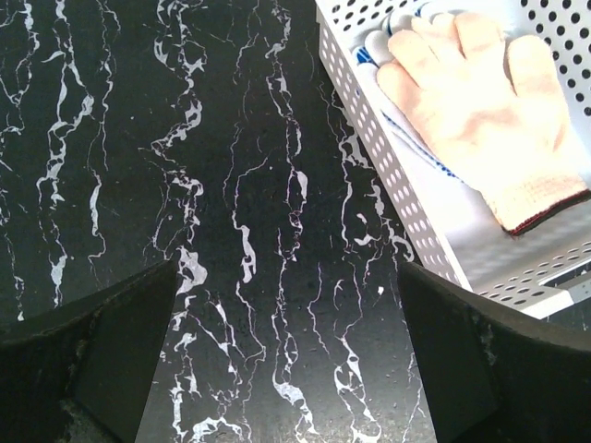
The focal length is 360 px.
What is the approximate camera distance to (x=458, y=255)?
12.96 inches

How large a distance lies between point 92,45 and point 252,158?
0.20 metres

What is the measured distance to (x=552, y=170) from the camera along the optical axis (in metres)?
0.30

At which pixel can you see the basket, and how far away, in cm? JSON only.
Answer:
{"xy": [388, 165], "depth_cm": 29.4}

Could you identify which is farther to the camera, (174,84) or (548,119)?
(174,84)

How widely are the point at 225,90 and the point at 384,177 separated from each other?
0.575 ft

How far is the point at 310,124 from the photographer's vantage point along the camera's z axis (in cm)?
34.9

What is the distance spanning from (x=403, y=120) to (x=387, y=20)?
0.10 metres

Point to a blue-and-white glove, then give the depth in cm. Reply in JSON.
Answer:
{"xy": [412, 141], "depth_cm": 33.5}

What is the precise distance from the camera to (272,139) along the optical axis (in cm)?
34.8

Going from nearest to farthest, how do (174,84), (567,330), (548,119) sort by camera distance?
(567,330) → (548,119) → (174,84)

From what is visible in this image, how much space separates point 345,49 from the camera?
0.27 m

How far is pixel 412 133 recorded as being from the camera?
33.1cm

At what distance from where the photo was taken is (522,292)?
0.28 metres

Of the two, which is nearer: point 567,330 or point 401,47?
point 567,330

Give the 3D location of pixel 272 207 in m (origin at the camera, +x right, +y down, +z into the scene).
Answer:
(-0.015, -0.016, 0.340)

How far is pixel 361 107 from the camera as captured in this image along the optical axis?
29.1cm

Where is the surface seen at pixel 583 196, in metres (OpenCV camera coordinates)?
(0.236, -0.023, 0.286)

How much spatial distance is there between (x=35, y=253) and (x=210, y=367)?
0.648 ft
